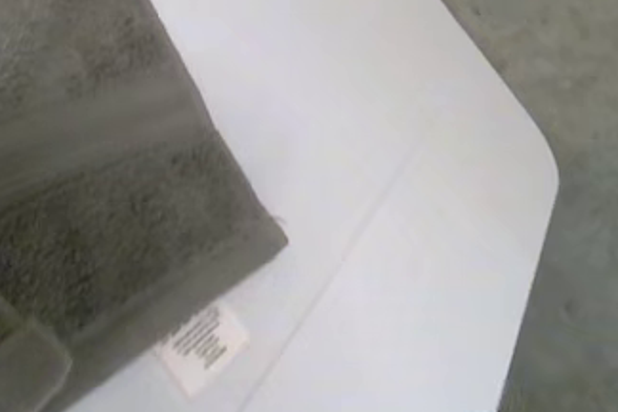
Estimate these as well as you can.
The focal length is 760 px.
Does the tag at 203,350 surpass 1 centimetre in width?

yes

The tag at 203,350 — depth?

30.3 centimetres

